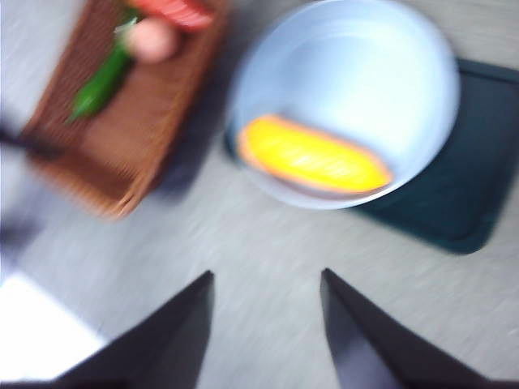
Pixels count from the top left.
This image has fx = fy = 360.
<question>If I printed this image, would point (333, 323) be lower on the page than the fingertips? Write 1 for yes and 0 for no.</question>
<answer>1</answer>
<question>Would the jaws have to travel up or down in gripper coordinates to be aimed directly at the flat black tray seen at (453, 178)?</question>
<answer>down</answer>
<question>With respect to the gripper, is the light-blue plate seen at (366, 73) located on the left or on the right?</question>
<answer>right</answer>
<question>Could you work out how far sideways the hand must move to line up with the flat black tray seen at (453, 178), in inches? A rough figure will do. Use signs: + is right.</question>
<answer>6</answer>
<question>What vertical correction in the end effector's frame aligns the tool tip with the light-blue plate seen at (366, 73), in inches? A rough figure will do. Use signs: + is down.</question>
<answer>-2</answer>
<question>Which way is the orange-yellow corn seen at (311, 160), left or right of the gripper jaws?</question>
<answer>right</answer>
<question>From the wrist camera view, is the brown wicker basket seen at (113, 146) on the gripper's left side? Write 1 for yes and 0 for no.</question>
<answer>1</answer>
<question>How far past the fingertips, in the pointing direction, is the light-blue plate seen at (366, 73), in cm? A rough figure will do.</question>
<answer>26</answer>
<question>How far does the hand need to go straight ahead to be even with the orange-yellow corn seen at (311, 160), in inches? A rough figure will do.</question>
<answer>8</answer>
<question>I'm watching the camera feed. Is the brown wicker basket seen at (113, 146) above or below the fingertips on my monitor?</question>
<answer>above</answer>
